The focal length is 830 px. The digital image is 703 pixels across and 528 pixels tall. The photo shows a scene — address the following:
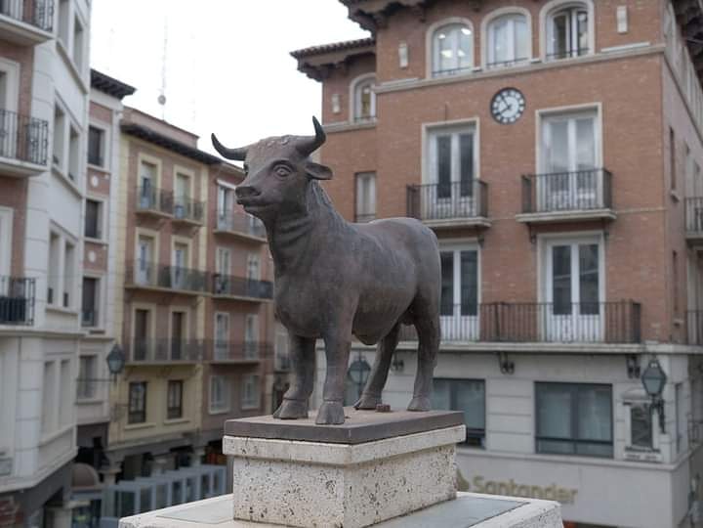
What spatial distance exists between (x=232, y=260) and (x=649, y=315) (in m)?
23.8

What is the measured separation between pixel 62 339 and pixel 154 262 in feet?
46.0

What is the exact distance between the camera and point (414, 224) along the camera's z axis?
6.09 metres

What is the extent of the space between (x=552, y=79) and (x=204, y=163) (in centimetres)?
2010

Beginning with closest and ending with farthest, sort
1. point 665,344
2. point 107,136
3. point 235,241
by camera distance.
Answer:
1. point 665,344
2. point 107,136
3. point 235,241

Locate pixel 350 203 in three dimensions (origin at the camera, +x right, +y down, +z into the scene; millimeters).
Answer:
(-42, -1732, 23859)

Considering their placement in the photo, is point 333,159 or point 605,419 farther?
point 333,159

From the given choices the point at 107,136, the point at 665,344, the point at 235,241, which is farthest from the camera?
the point at 235,241

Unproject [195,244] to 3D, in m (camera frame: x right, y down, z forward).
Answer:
(-6.78, -0.83, 36.03)

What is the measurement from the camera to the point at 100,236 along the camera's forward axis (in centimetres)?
3044

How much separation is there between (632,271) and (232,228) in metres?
22.7

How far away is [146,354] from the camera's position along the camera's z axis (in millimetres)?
31938

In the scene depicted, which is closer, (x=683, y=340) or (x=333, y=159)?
(x=683, y=340)

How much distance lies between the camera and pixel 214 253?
3725 cm

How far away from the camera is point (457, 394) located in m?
20.6

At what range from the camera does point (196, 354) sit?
1362 inches

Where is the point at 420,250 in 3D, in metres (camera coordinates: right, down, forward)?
(0.50, -0.09, 5.96)

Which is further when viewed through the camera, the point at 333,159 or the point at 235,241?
the point at 235,241

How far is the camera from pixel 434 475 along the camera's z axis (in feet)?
18.3

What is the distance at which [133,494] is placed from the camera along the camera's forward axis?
77.0 feet

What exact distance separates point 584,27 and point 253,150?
16.8m

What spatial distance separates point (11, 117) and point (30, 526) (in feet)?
27.6

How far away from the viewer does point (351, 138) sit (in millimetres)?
24250
